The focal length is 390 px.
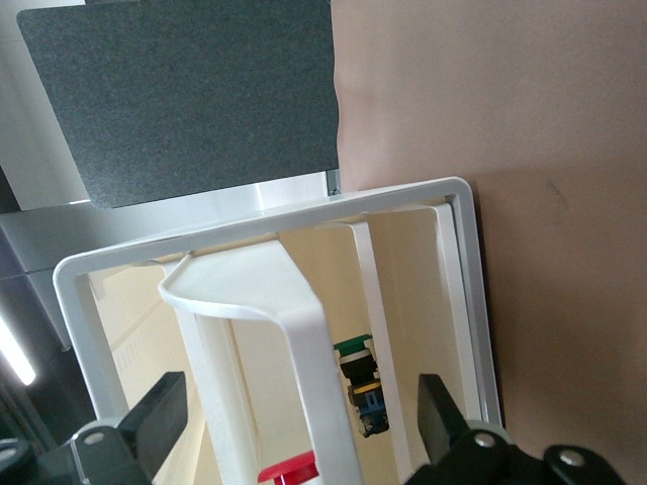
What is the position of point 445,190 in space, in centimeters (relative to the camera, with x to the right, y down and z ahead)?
(8.7, -4.1, 28.6)

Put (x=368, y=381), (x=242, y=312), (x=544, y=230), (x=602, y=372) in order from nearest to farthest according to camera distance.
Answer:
(x=242, y=312) < (x=602, y=372) < (x=544, y=230) < (x=368, y=381)

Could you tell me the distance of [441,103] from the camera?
1.045 feet

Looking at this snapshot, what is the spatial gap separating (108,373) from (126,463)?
201mm

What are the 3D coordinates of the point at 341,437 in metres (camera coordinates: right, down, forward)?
(0.006, 0.077, 0.157)

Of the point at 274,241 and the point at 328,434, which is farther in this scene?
the point at 274,241

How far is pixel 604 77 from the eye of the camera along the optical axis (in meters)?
0.17

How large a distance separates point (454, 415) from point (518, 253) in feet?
0.57

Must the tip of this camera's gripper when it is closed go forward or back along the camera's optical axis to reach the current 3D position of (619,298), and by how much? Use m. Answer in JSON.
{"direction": "forward", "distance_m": 0.023}

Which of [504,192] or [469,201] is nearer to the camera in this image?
[504,192]

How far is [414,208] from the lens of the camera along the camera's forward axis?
30.2 cm

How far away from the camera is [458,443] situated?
4.11 inches

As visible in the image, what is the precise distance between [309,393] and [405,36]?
333 millimetres

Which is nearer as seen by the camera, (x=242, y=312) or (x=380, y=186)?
(x=242, y=312)

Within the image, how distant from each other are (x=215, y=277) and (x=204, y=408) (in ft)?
0.44

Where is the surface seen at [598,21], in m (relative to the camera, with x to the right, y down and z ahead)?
(0.120, -0.099, 0.171)

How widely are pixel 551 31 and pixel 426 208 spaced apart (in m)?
0.14

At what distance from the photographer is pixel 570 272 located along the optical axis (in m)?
0.21

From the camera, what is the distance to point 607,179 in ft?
0.60

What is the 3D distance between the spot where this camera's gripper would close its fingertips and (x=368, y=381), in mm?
171

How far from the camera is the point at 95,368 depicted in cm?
25.5

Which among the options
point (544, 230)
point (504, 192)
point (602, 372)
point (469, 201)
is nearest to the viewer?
point (602, 372)

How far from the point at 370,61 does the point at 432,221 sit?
24.6cm

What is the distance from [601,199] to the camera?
187 millimetres

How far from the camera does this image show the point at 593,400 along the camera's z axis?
0.709 ft

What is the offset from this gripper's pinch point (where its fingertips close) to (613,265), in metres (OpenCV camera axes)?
(0.148, -0.053, 0.023)

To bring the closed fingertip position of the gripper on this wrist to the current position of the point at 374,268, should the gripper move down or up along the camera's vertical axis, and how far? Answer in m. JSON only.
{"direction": "up", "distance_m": 0.046}
